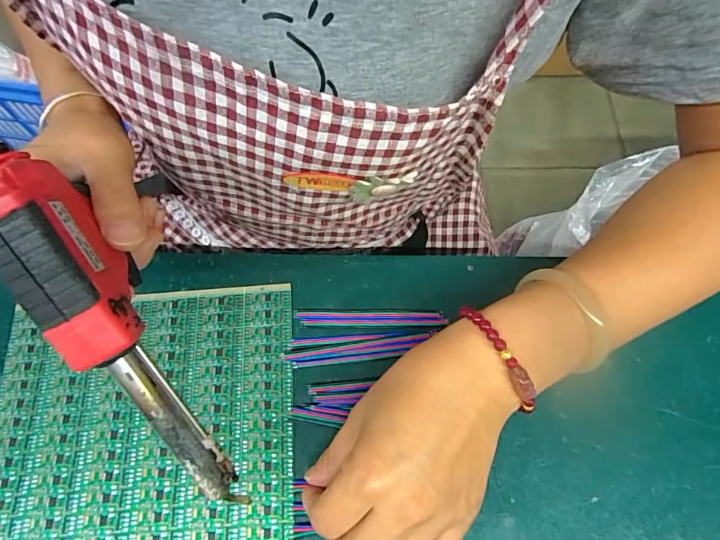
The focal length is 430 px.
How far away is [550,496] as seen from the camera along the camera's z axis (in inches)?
9.55

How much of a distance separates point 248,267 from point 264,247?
9.0cm

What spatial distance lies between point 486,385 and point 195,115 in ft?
0.65

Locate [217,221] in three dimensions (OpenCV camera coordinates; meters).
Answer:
(-0.130, -0.043, 0.388)

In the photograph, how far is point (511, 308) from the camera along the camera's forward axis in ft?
0.72

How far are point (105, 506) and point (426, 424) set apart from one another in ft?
0.66

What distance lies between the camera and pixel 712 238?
22.9 centimetres

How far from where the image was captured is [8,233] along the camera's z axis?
155 mm

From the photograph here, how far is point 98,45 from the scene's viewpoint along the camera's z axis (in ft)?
0.65

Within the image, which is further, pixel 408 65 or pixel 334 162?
pixel 334 162

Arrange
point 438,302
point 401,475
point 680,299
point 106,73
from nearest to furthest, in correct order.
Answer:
point 401,475, point 106,73, point 680,299, point 438,302

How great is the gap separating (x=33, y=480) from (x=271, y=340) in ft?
0.54

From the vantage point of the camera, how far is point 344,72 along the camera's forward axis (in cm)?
19.3

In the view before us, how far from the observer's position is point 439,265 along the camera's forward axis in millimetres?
302

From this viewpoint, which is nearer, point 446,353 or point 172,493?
point 446,353

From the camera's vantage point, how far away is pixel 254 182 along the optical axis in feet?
0.87

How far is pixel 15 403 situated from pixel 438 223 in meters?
0.36

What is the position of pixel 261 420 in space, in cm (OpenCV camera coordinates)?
(-6.2, 9.5, 26.2)

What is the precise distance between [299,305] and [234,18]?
0.17m

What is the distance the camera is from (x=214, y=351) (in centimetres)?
28.0

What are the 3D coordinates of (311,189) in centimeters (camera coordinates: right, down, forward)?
(-3.0, -4.8, 26.0)

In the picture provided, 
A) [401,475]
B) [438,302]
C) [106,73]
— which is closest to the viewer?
[401,475]

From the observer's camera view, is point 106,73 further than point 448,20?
Yes
